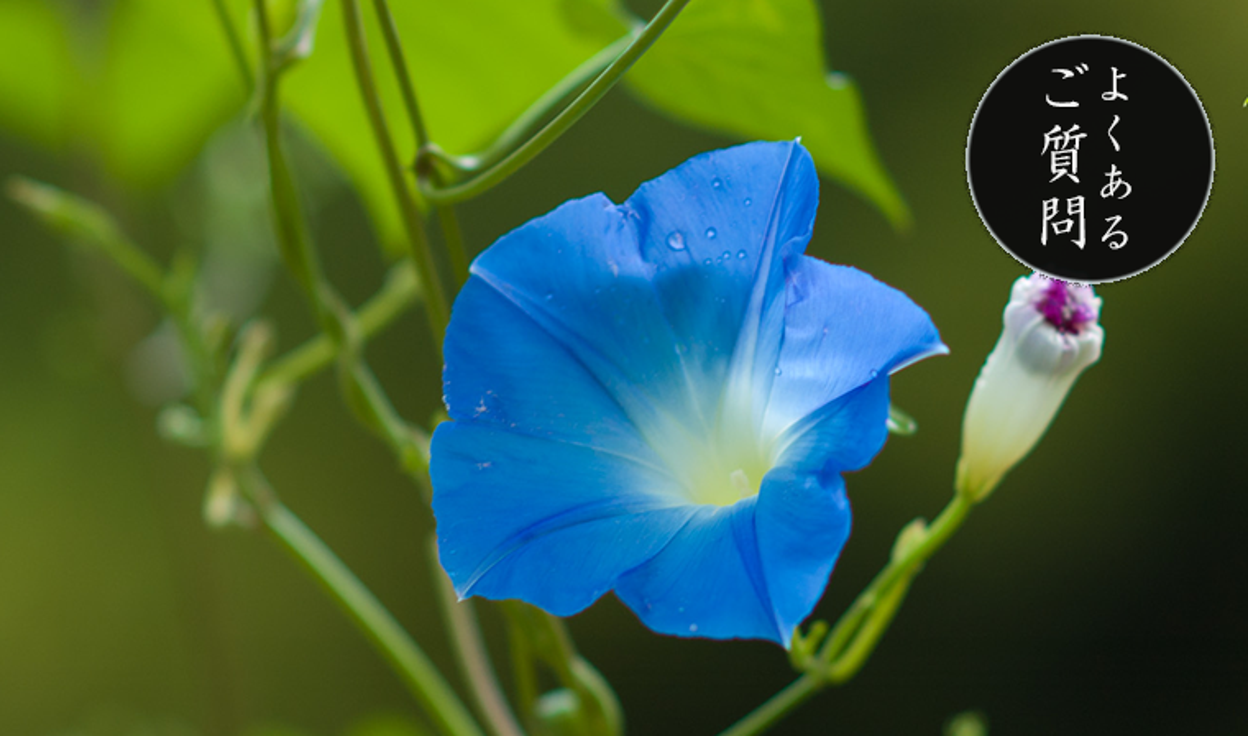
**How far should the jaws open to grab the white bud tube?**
0.013 m

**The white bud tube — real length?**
0.037 m

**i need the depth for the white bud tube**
0.245 m

